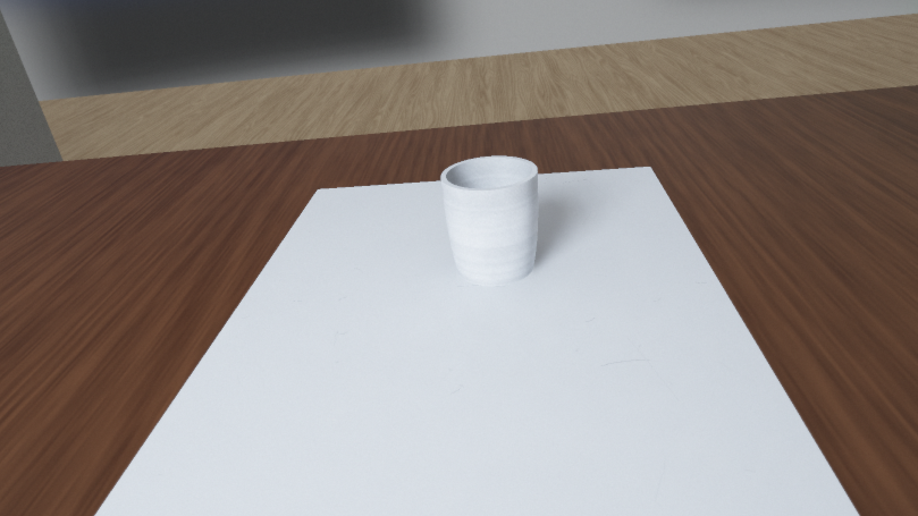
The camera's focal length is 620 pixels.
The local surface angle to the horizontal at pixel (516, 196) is 90°.
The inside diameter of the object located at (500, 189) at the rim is 0.037m.
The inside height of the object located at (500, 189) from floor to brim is 0.038m.
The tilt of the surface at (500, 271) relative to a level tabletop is 82°.
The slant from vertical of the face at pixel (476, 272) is 8°.
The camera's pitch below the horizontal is 28°.
